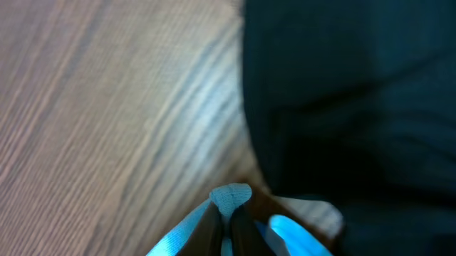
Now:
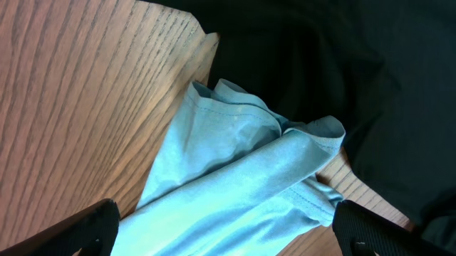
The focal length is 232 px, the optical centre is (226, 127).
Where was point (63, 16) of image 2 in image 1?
[175, 177]
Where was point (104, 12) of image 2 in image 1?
[217, 176]
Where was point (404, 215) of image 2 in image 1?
out of view
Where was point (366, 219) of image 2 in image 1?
on the gripper
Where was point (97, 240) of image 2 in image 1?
on the gripper
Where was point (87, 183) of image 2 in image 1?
out of view
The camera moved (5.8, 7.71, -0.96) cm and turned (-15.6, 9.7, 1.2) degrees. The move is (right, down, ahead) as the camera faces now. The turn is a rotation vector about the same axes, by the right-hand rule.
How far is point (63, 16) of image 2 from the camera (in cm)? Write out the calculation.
Same point in image 1: (175, 177)
Lens distortion: small
Corrected for the turn = (175, 177) rotated by (15.6, -9.7, -1.2) degrees = (134, 115)
Parallax in y = 115 - 16 = 99 px
Pixels from centre = 115 - 127 = -12 px
Depth = (focal length * move down - pixels from centre * move ahead) / parallax = (232 * 7.71 - (-12) * (-0.96)) / 99 = (1788.72 - 11.52) / 99 = 1777.2 / 99 = 18.0 cm
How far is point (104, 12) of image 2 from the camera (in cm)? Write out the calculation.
Same point in image 1: (217, 176)
Lens distortion: small
Corrected for the turn = (217, 176) rotated by (15.6, -9.7, -1.2) degrees = (178, 113)
Parallax in y = 113 - 12 = 101 px
Pixels from centre = 113 - 127 = -14 px
Depth = (focal length * move down - pixels from centre * move ahead) / parallax = (232 * 7.71 - (-14) * (-0.96)) / 101 = (1788.72 - 13.44) / 101 = 1775.28 / 101 = 17.6 cm
